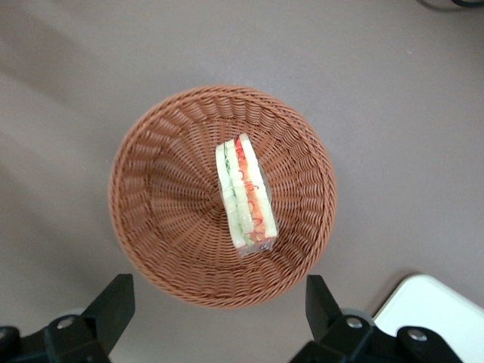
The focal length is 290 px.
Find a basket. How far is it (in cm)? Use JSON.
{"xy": [150, 212], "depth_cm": 42.5}
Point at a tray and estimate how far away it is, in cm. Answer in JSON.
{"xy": [435, 310], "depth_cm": 45.0}
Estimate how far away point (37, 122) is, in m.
0.419
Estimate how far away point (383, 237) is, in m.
0.437
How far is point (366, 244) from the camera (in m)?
0.439
